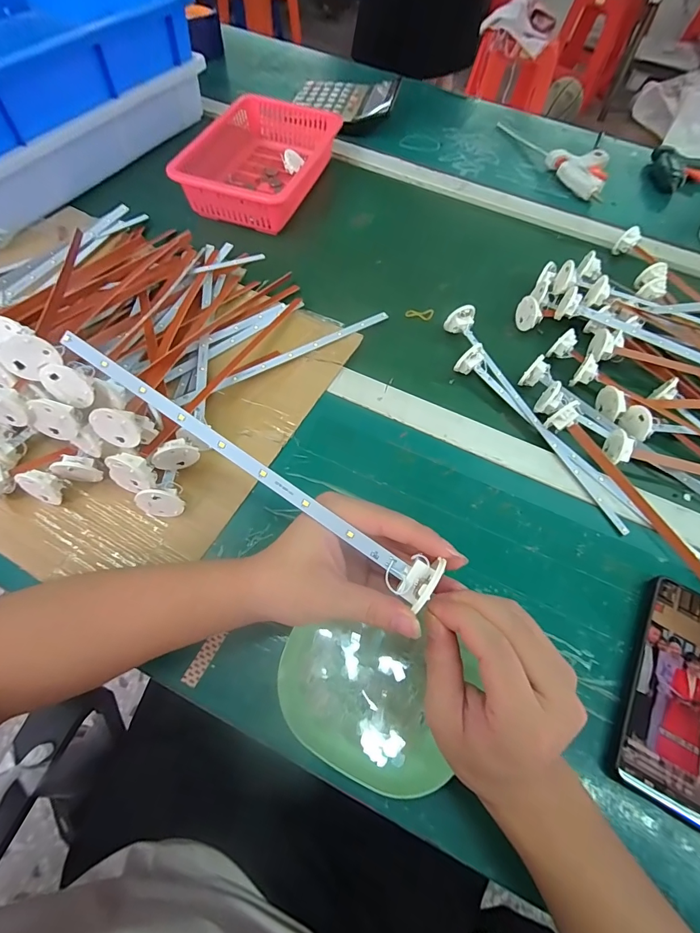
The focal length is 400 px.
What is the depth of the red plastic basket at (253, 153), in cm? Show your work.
Edges: (291, 102), (211, 220)
Actual size ~ 20.9 cm
Size in the image = sqrt((291 - 211)**2 + (220 - 102)**2) = 143 px
Distance from the camera = focal length * actual size / size in the image = 400 * 20.9 / 143 = 58.5 cm
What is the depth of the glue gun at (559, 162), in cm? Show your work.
Edges: (495, 126), (608, 156)
Actual size ~ 19.4 cm
Size in the image = sqrt((608 - 495)**2 + (156 - 126)**2) = 117 px
Distance from the camera = focal length * actual size / size in the image = 400 * 19.4 / 117 = 66.3 cm
